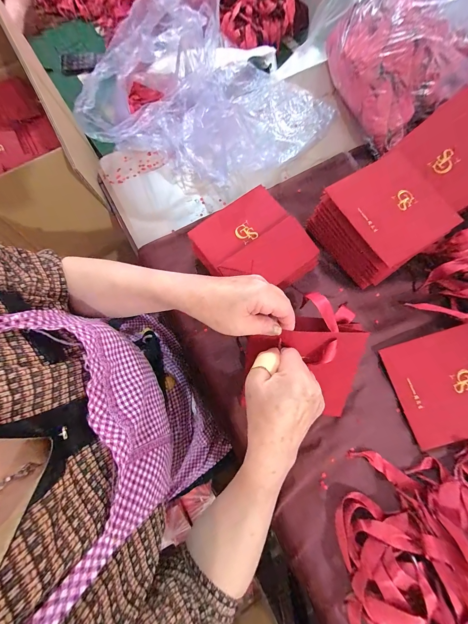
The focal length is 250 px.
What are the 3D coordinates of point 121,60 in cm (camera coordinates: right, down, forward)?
(-14.7, -33.1, 33.4)

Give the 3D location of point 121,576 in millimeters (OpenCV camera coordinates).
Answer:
(-90, 213, 204)

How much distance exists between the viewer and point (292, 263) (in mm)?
368

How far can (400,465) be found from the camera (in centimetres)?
34.5

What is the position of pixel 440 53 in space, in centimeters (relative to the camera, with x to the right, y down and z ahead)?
(31.0, -38.8, 38.1)

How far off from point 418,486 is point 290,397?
25.2cm

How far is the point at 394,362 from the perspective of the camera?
369 mm

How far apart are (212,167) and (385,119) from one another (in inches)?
11.47

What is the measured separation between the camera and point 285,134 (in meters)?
0.47

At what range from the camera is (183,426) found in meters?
0.44

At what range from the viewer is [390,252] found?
342mm

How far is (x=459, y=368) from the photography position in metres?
0.35

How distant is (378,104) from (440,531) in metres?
0.60

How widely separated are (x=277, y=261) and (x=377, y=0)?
0.44m

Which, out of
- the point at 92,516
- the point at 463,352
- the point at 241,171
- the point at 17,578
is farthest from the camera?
the point at 241,171

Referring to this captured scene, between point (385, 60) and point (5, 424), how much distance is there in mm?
641

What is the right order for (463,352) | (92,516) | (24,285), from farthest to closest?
(463,352) → (24,285) → (92,516)

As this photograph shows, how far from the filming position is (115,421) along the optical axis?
0.768 feet

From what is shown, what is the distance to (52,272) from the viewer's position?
29.5 centimetres

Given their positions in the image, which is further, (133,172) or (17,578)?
(133,172)

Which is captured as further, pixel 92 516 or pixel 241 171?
pixel 241 171

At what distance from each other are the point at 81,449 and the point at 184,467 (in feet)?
1.01

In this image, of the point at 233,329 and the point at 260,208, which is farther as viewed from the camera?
the point at 260,208
